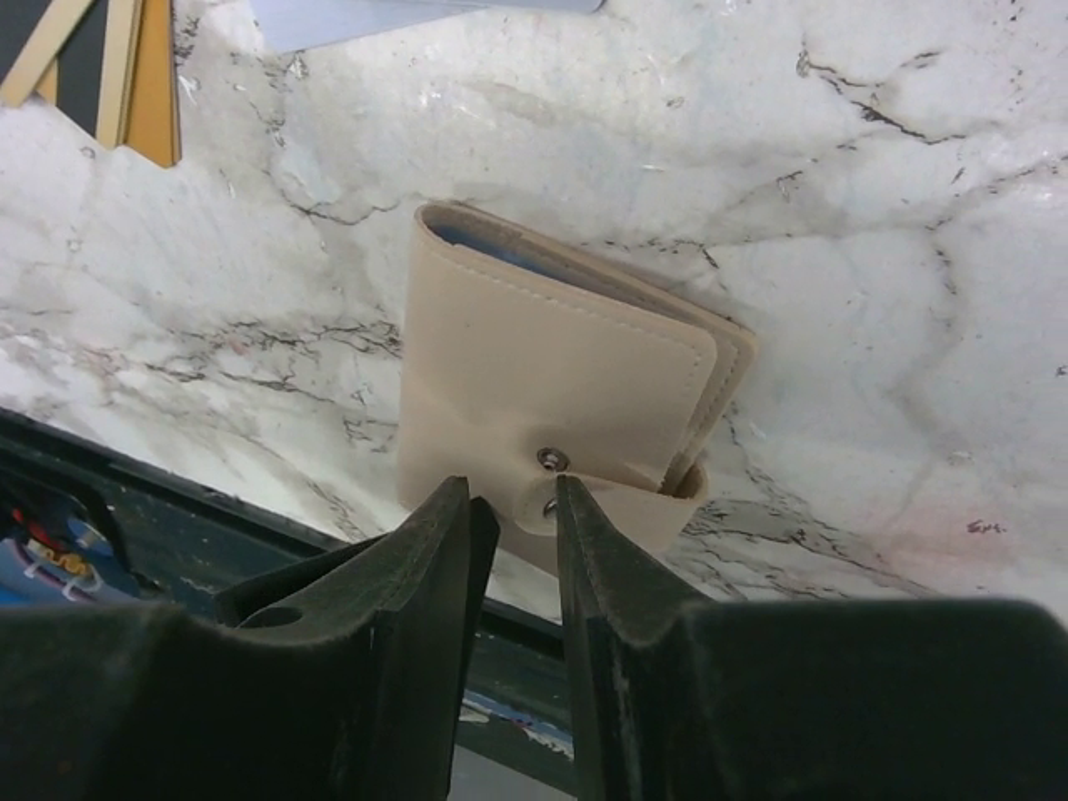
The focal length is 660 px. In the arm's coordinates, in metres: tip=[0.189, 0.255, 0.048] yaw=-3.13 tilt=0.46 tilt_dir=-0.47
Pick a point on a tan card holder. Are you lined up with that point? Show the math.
Tan card holder: at (551, 362)
Spot straight below the gripper: (547, 435)
Gap right in the image ≈ 0.001 m
Gap up in the image ≈ 0.023 m
Image right, in the arm's axes = (cos(yaw), sin(yaw)) = (cos(-3.13), sin(-3.13)) = (-1.000, -0.012)
Image up, in the arm's axes = (-sin(yaw), cos(yaw)) = (0.012, -1.000)
Move = gap right × image right + gap up × image up = 0.001 × (-1.000, -0.012) + 0.023 × (0.012, -1.000) = (-0.001, -0.023) m
Target = tip + move = (0.189, 0.255) + (-0.001, -0.023) = (0.188, 0.232) m
Distance to move = √((-0.001)² + (-0.023)²) = 0.023 m
Lined up (within 0.02 m)? 0.023 ≥ 0.02, so no
